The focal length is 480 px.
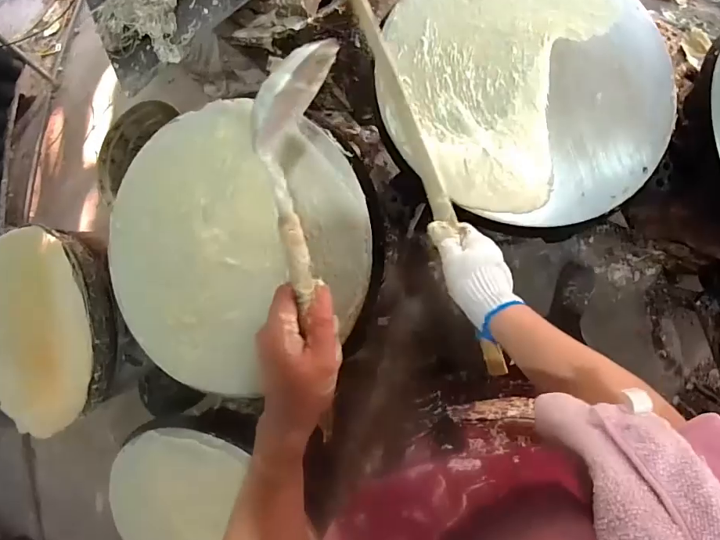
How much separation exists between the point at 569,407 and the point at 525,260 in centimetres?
104.1

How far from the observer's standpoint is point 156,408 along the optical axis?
2.739 feet

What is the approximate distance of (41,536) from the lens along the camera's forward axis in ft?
5.980

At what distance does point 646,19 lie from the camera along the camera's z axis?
502 millimetres

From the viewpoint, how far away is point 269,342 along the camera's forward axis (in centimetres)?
36.1

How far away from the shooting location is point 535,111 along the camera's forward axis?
0.522 metres

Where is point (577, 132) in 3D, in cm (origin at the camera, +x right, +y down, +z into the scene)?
(26.0, -16.9, 52.5)

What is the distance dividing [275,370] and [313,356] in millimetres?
31

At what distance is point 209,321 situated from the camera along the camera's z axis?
60.0 cm

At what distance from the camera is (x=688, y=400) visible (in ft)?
3.886

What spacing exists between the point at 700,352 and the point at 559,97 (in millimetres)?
1203

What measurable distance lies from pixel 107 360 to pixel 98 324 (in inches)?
2.63

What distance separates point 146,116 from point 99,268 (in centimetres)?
47.7

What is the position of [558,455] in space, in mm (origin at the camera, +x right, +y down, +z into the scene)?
(124, 119, 272)

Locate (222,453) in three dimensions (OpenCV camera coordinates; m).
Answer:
(-0.196, 0.252, 0.619)

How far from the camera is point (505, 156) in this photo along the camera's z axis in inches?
20.88

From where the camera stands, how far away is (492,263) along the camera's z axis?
50.0cm
